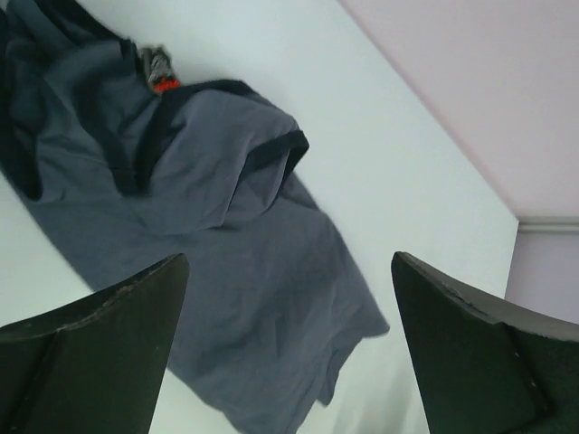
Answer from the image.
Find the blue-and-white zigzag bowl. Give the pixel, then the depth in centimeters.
I can't see the blue-and-white zigzag bowl here.

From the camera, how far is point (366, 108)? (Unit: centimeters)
50.3 cm.

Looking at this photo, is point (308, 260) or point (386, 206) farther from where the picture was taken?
Point (386, 206).

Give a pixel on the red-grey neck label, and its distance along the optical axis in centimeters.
(158, 73), 31.3 cm

